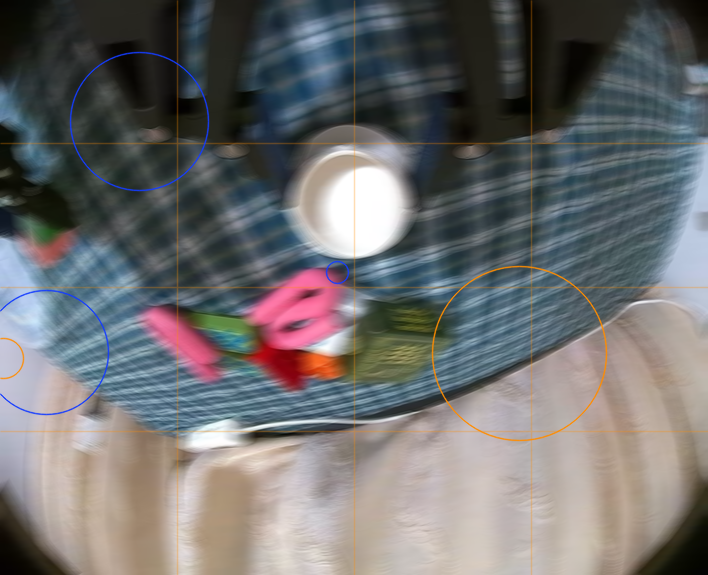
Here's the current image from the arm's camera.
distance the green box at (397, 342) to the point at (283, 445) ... 0.36 m
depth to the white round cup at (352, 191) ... 0.11 m
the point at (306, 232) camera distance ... 0.12 m
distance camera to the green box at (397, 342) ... 0.17 m
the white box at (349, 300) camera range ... 0.19 m
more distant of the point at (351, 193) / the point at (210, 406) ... the point at (210, 406)
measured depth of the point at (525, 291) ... 0.24 m
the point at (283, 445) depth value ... 0.39 m
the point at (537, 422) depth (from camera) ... 0.31 m
